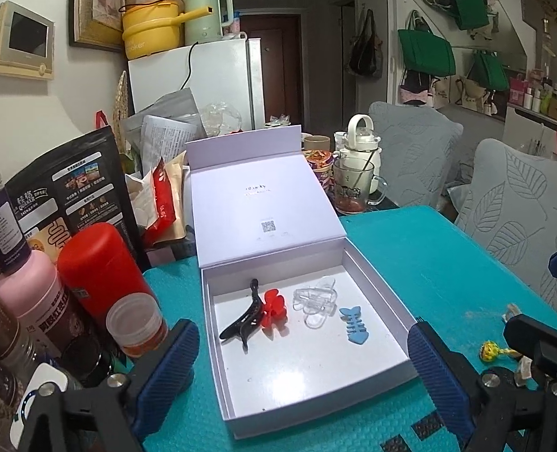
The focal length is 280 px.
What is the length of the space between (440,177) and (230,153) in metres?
0.59

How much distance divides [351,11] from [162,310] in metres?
3.22

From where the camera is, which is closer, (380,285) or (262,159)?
(380,285)

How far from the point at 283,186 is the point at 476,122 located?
2.16 meters

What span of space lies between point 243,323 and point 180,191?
0.27m

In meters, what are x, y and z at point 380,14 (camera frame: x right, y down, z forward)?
(0.728, -1.653, 1.555)

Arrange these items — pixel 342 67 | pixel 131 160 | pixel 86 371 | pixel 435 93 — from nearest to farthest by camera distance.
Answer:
pixel 86 371 < pixel 131 160 < pixel 435 93 < pixel 342 67

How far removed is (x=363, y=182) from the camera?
545mm

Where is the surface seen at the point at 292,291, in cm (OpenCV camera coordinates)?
(1.9, 9.5, 39.3)

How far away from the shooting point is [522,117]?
41.25 inches

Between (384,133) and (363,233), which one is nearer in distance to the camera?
(363,233)

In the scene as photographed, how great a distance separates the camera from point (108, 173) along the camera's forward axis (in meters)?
0.36

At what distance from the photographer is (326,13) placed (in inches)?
102.45

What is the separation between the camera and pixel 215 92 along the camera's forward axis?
0.94 meters

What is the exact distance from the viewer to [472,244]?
1.431ft

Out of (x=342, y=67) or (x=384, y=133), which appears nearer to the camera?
(x=384, y=133)

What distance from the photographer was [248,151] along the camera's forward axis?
1.682 ft

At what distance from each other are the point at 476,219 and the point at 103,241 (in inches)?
28.03

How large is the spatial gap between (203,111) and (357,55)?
71.74 inches

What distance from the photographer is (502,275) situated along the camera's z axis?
35.9 cm

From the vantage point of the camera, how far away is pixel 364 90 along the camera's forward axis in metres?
2.15

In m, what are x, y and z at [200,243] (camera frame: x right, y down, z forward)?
(-0.114, 0.024, 0.394)

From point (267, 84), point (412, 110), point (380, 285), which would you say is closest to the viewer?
point (380, 285)
